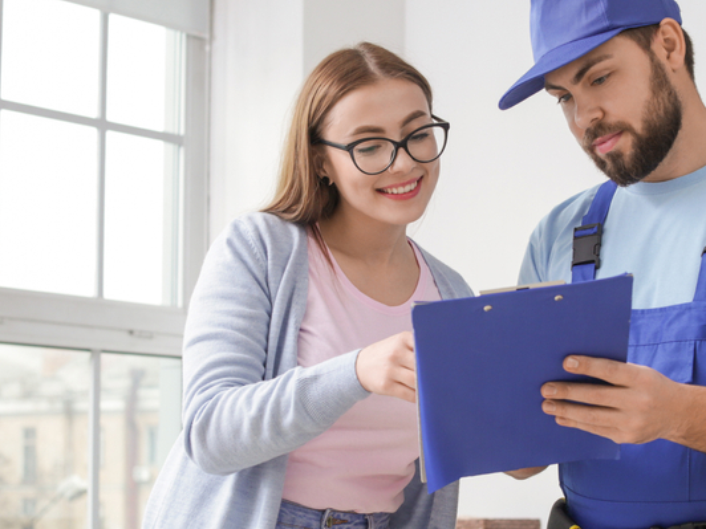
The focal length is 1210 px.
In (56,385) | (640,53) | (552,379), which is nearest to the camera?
(552,379)

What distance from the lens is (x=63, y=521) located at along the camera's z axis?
3.40 m

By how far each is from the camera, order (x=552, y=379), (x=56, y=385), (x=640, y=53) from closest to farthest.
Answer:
(x=552, y=379)
(x=640, y=53)
(x=56, y=385)

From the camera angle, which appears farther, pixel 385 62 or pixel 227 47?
pixel 227 47

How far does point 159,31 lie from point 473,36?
989mm

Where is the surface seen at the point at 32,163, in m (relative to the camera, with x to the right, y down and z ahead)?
(-0.89, -0.28, 3.47)

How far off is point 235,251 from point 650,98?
534 millimetres

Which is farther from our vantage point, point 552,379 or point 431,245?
point 431,245

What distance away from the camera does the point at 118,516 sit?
11.6ft

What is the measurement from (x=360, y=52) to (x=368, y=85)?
70 millimetres

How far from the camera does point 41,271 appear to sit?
3.44m

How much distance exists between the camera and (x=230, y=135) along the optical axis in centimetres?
387

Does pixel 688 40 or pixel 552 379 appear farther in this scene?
pixel 688 40

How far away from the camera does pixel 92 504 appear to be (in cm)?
346

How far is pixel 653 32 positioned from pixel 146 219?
8.11ft

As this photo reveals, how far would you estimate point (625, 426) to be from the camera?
1098mm

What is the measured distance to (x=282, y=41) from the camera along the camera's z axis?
12.4 ft

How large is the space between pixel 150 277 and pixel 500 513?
51.2 inches

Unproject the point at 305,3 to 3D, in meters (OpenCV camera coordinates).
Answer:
(-0.14, -0.79, 3.75)

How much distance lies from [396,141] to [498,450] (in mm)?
470

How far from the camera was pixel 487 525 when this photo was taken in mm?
3248

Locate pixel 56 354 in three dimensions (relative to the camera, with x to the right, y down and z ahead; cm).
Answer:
(-83, 26, 346)

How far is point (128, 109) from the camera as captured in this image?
373cm
